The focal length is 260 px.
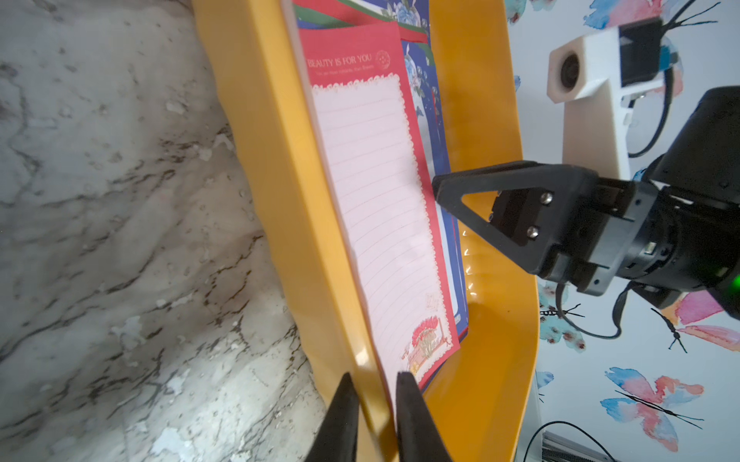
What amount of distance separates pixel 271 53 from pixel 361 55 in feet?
0.310

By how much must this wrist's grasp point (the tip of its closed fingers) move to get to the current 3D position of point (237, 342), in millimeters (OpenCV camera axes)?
(-63, -5, 24)

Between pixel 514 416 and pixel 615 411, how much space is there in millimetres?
481

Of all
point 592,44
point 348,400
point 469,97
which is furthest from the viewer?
point 469,97

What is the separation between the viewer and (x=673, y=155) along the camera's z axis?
16.6cm

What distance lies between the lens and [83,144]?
8.5cm

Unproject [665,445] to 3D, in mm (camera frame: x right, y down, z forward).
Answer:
(528, 354, 465)

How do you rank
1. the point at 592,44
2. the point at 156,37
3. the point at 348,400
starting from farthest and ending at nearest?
the point at 592,44 > the point at 156,37 > the point at 348,400

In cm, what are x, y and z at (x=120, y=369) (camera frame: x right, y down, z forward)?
(-8.8, 4.4, 9.0)

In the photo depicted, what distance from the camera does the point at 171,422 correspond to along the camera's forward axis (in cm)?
10.0

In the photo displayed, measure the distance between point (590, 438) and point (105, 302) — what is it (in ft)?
2.659

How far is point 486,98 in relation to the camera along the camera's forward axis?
0.232m

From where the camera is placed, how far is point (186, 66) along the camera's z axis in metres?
0.107

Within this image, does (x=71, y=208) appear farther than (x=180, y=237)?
No

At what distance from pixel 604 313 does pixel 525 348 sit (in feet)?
1.044

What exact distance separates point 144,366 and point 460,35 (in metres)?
0.287

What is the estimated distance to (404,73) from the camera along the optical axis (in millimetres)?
166

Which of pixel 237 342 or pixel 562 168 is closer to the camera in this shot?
pixel 237 342

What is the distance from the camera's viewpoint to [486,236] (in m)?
0.162

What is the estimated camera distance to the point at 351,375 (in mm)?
84

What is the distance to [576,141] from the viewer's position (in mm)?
162

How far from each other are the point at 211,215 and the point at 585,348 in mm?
649

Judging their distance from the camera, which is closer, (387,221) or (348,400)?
(348,400)

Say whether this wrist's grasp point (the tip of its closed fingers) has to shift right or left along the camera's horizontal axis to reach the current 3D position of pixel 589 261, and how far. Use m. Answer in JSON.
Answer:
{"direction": "right", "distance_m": 0.114}

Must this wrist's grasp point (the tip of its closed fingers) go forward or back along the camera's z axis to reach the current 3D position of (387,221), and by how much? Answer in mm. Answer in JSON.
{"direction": "forward", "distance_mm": 60}

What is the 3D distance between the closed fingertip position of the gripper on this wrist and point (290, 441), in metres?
0.080

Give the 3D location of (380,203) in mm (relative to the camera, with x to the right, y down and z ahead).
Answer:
(5, -18, 151)
